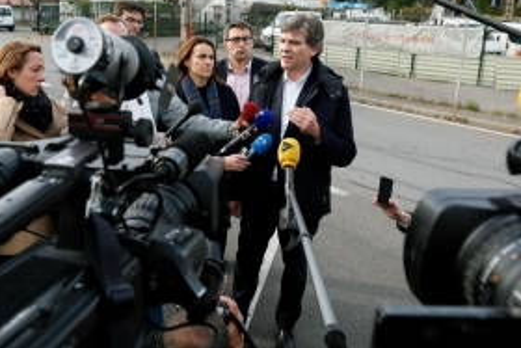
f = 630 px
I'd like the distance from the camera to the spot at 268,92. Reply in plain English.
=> I'd say 3.36 m.
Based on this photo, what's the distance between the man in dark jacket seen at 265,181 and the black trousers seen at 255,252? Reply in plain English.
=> ~0.41 m
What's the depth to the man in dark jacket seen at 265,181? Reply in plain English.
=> The depth is 3.38 m.
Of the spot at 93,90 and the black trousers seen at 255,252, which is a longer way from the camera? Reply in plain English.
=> The black trousers seen at 255,252, I'd say.
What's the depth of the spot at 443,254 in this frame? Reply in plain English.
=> Looks like 1.62 m.
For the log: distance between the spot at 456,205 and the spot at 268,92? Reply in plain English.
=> That's roughly 1.83 m.
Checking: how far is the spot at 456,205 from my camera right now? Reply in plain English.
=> I'd say 1.60 m.
